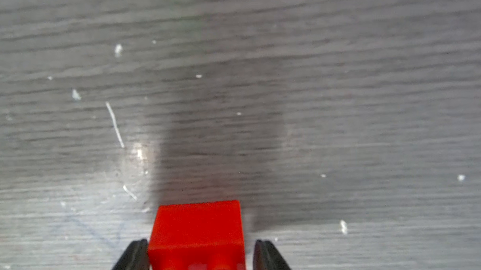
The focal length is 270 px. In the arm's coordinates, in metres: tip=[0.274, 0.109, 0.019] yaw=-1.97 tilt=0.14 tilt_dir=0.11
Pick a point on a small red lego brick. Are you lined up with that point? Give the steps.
Small red lego brick: pixel (195, 223)
Going straight down, the gripper lands at: (211, 253)
Offset right in the image ≈ -0.006 m
Offset up in the image ≈ 0.014 m
Image right, in the arm's axes = (cos(yaw), sin(yaw)) = (cos(-1.97), sin(-1.97)) = (-0.389, -0.921)
Image up, in the arm's axes = (-sin(yaw), cos(yaw)) = (0.921, -0.389)
Move = offset right · image right + offset up · image up = -0.006 · (-0.389, -0.921) + 0.014 · (0.921, -0.389) = (0.015, 0.000) m
Goal = tip + move = (0.274, 0.109) + (0.015, 0.000) = (0.289, 0.109) m
Length of the move = √(0.015² + 0.000²) = 0.015 m
Lined up (within 0.02 m)? 0.015 < 0.02, so yes
